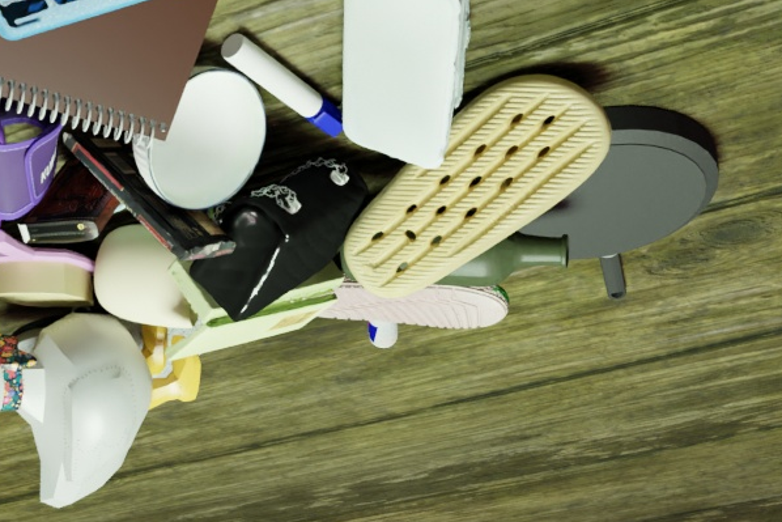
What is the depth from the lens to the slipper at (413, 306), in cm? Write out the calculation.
Edge pixels: (332, 301), (508, 309)
Physical size across the view ≈ 18.0 cm
Size in the image = sqrt((508 - 332)^2 + (309 - 301)^2) = 176 px
Focal length ≈ 1200 px
Distance = focal length * physical size / size in the image = 1200 * 18.0 / 176 = 122.7 cm
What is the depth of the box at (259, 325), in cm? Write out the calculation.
Edge pixels: (172, 276), (344, 279)
Physical size across the view ≈ 16.3 cm
Size in the image = sqrt((344 - 172)^2 + (279 - 276)^2) = 172 px
Distance = focal length * physical size / size in the image = 1200 * 16.3 / 172 = 113.7 cm
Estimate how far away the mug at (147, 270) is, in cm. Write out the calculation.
Edge pixels: (140, 224), (140, 324)
Physical size across the view ≈ 9.7 cm
Size in the image = 324 - 224 = 100 px
Distance = focal length * physical size / size in the image = 1200 * 9.7 / 100 = 116.4 cm
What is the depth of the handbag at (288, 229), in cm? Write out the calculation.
Edge pixels: (198, 286), (363, 180)
Physical size across the view ≈ 17.4 cm
Size in the image = sqrt((363 - 198)^2 + (286 - 180)^2) = 196 px
Distance = focal length * physical size / size in the image = 1200 * 17.4 / 196 = 106.5 cm
